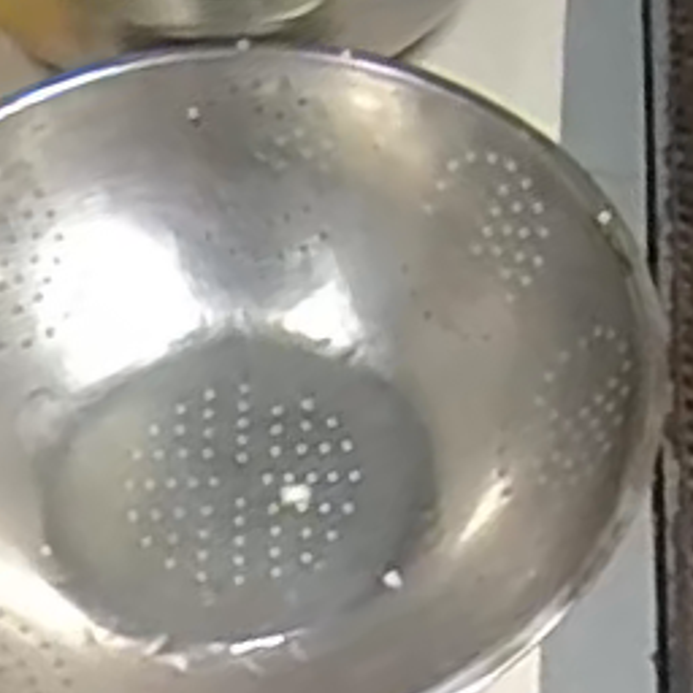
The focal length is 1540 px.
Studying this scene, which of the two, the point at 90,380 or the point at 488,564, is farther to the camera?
the point at 90,380

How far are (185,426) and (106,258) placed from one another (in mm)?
89

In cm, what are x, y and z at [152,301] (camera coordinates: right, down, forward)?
(-9.3, -2.1, 73.5)

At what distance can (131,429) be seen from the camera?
2.359 feet

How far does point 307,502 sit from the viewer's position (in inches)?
27.15

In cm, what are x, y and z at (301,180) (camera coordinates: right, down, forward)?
(-2.1, -8.0, 73.8)

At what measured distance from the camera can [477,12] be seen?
912mm

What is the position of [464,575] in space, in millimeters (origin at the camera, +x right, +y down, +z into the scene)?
(49, 95, 636)

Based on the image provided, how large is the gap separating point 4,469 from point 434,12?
325 mm

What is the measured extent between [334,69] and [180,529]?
225mm

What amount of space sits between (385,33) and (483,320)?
176 millimetres

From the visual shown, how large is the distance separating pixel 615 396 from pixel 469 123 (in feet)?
0.504

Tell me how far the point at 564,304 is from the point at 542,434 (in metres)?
0.060

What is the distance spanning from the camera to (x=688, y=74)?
2.042 m

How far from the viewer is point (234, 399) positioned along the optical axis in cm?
72.5

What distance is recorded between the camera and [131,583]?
67.0 cm

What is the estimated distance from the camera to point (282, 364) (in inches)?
28.72

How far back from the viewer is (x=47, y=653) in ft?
2.022

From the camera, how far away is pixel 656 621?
4.857ft
